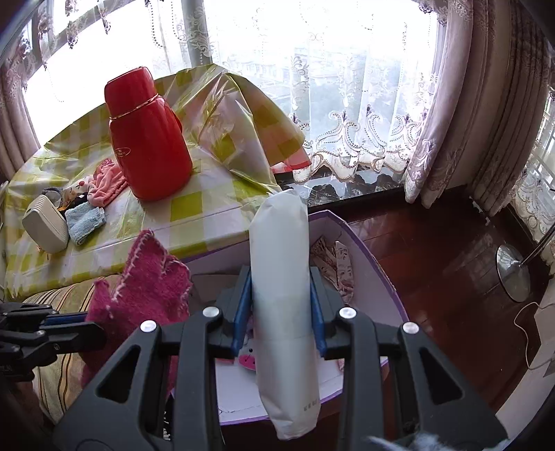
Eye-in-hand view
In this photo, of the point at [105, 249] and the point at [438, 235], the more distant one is the point at [438, 235].
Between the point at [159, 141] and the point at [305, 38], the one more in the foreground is the point at [159, 141].
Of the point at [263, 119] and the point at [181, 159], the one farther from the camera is the point at [263, 119].
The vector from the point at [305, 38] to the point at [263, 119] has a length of 44.2 cm.
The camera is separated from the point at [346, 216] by 111.7 cm.
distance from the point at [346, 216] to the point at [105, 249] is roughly 107.1 cm
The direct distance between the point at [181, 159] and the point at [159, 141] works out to 5.9 cm.
